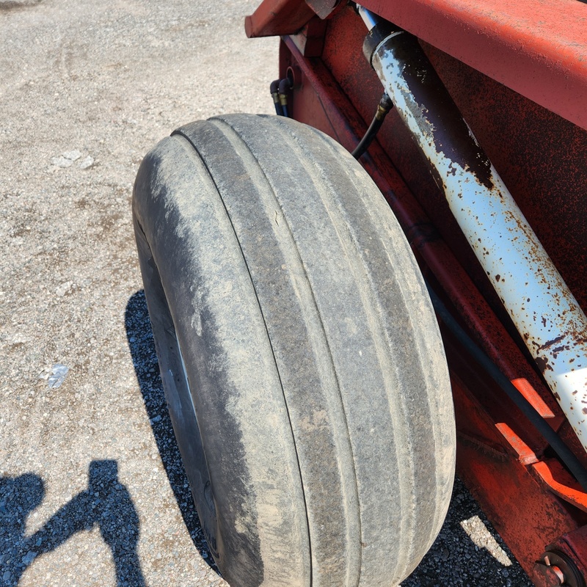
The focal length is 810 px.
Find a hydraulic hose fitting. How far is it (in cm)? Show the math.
Position in the image: (276, 96)
Edge pixels: (274, 80), (279, 115)
Size in the image = √((279 − 274)² + (115 − 80)²) = 35 px
True size ≈ 8.3 cm
Distance from the camera = focal length × true size / size in the image = 810 × 8.3 / 35 = 192.1 cm
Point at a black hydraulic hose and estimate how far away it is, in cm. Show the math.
Position in the image: (373, 125)
Edge pixels: (356, 158), (389, 97)
Size in the image = √((389 − 356)² + (158 − 97)²) = 69 px
True size ≈ 12.6 cm
Distance from the camera = focal length × true size / size in the image = 810 × 12.6 / 69 = 147.9 cm
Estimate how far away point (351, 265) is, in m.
1.180
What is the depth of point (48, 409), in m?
1.715
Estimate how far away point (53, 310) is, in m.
1.893
